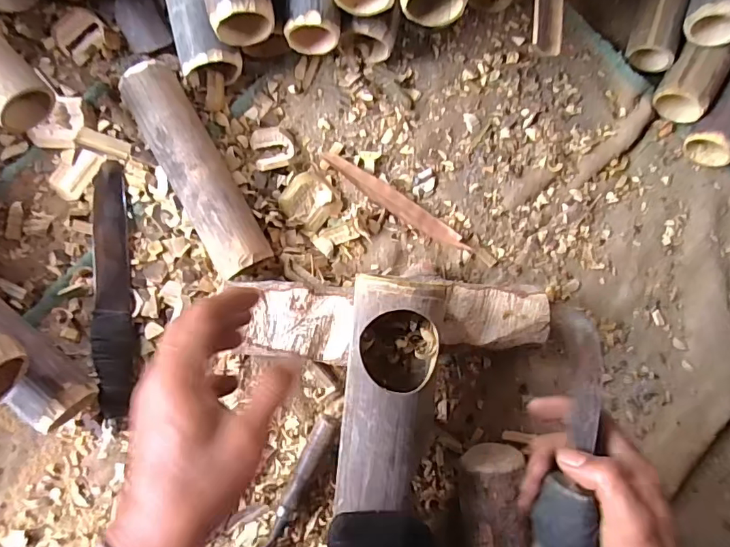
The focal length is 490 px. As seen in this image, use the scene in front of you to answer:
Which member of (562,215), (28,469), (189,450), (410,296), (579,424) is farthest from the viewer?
(562,215)

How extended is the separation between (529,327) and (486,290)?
56mm

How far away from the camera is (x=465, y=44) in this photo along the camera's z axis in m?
0.575

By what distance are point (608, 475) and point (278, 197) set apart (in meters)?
0.387

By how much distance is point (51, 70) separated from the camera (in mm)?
522

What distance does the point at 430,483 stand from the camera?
537 millimetres

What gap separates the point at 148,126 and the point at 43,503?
38.6 centimetres

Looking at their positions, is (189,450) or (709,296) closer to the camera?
(189,450)

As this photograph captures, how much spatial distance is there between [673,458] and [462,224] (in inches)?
14.26

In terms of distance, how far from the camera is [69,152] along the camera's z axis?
510mm

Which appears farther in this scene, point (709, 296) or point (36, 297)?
point (709, 296)

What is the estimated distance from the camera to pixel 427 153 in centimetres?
56.1

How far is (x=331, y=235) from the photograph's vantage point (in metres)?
0.531

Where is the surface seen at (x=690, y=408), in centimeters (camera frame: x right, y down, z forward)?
(37.6, 15.6, 57.0)

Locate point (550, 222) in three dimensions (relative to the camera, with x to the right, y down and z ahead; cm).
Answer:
(21.6, -6.0, 57.4)

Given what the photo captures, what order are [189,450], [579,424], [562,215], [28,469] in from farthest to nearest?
[562,215]
[28,469]
[579,424]
[189,450]

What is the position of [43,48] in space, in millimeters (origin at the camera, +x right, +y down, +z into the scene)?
(-340, -237, 522)

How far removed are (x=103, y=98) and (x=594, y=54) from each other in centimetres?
55.9

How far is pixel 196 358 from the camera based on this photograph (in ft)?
0.896

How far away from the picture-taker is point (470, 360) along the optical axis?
21.69 inches

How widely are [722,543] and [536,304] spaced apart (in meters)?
0.375

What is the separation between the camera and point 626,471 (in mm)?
340

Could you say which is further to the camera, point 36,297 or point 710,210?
point 710,210
